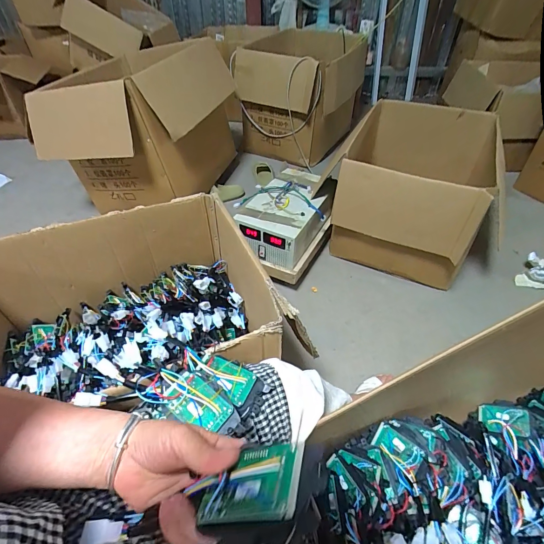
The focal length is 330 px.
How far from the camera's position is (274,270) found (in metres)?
1.074

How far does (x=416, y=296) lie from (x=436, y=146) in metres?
0.710

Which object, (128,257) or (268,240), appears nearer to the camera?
(128,257)

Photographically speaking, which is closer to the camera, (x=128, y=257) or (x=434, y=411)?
(x=434, y=411)

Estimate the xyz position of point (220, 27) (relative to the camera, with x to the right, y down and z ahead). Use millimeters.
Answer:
(-321, -1515, 2027)

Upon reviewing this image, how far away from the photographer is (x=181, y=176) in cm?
115.6

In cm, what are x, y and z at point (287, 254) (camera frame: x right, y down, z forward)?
(4.7, -5.6, 102.7)

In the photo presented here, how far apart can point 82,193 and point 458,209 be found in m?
1.605

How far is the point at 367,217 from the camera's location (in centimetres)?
104.8

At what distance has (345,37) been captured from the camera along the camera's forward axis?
1.743 meters

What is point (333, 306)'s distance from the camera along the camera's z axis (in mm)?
1099

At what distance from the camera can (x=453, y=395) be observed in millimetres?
633

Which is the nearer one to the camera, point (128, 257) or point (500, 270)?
point (128, 257)

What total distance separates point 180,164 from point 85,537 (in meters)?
1.054

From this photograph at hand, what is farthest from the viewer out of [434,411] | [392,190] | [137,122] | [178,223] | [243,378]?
[137,122]

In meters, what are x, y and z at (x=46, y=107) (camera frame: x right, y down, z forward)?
(-0.717, -0.523, 1.040)

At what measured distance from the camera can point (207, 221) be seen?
0.819 meters

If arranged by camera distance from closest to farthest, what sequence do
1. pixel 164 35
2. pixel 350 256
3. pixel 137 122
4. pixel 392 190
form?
1. pixel 392 190
2. pixel 137 122
3. pixel 350 256
4. pixel 164 35

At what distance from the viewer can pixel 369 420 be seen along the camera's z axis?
58.9 cm

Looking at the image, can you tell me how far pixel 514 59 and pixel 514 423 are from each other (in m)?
1.807

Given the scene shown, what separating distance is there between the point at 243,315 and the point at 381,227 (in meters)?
0.522

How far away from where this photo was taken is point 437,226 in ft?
2.823

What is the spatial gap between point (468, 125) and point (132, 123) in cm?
123.7
